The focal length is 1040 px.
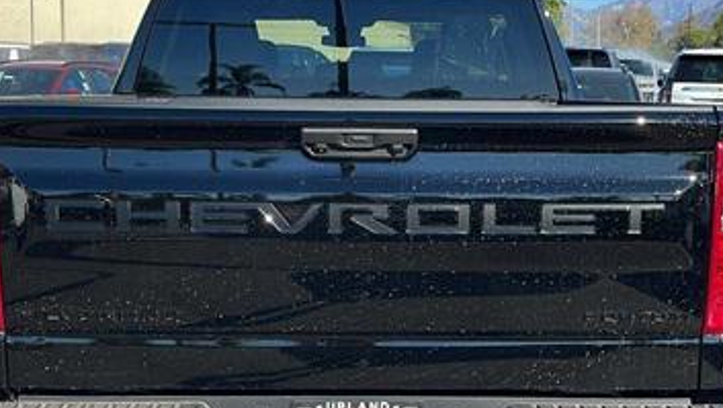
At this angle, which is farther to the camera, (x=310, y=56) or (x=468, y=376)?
(x=310, y=56)

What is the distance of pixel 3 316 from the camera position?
2724mm

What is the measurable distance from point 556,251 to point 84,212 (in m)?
1.22

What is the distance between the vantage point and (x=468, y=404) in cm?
278

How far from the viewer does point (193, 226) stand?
2.69 meters

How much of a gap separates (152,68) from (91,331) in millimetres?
1680

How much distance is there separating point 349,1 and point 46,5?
59.2 metres

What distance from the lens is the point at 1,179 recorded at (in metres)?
2.68

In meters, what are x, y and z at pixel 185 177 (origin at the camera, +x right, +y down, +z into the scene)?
(-0.45, -0.07, 2.68)

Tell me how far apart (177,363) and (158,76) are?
5.62ft

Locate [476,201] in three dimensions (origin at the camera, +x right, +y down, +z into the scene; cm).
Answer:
(30, 0, 270)

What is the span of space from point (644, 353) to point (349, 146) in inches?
37.7

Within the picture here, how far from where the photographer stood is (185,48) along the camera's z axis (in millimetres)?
4137

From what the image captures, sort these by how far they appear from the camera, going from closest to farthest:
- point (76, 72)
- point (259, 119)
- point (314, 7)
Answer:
point (259, 119) → point (314, 7) → point (76, 72)

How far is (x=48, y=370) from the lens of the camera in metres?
2.74

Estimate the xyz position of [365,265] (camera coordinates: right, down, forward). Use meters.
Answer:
(0.01, 0.16, 2.71)

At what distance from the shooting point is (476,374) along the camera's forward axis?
9.11 ft

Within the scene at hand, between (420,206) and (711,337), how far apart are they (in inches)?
33.8

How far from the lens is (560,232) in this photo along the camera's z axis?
270 cm

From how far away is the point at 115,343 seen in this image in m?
2.74

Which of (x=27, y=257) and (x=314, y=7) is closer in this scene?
(x=27, y=257)

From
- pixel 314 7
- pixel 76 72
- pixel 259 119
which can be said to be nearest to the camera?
pixel 259 119
